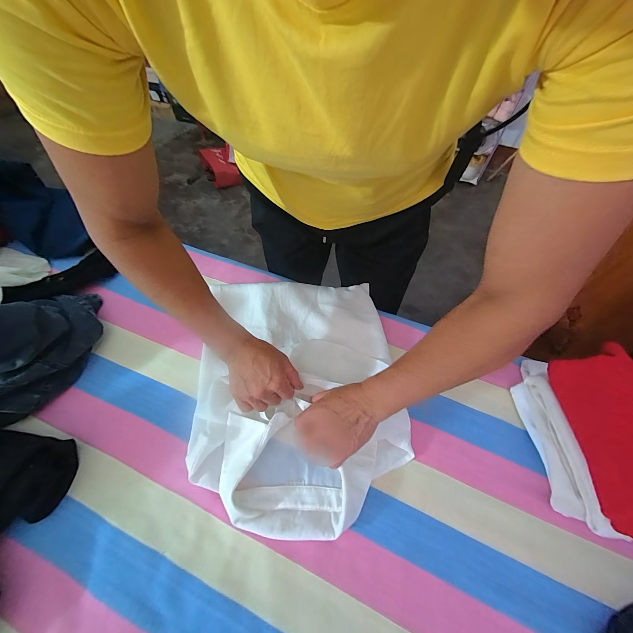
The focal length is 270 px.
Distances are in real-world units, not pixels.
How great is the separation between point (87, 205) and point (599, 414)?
0.615 m

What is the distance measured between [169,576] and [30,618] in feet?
0.458

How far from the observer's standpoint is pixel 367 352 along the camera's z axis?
1.470 feet

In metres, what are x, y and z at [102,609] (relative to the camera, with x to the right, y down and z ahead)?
(-0.235, 0.322, 0.293)

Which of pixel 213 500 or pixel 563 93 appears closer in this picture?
pixel 563 93

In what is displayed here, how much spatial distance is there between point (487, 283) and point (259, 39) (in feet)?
0.775

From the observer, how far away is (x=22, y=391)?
0.366 m

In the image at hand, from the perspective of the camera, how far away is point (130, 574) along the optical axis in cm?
30.4

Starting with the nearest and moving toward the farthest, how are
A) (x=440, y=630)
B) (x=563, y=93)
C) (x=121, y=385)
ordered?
(x=563, y=93)
(x=440, y=630)
(x=121, y=385)

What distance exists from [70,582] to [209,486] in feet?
0.542

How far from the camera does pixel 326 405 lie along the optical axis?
345mm

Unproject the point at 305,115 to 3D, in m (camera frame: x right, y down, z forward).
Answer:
(-0.007, -0.137, 0.181)

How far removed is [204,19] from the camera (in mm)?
149

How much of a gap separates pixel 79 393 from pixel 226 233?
3.613 ft

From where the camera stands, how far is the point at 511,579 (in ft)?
1.032

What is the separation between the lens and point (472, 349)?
0.250 meters

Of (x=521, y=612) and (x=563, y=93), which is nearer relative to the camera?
(x=563, y=93)

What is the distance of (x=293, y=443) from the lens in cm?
38.1

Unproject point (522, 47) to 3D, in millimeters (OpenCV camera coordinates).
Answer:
(106, -139, 137)

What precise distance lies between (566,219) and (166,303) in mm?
371

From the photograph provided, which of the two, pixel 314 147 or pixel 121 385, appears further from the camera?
pixel 121 385

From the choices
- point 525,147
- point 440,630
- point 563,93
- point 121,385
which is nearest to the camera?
point 563,93

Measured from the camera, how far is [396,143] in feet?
0.636
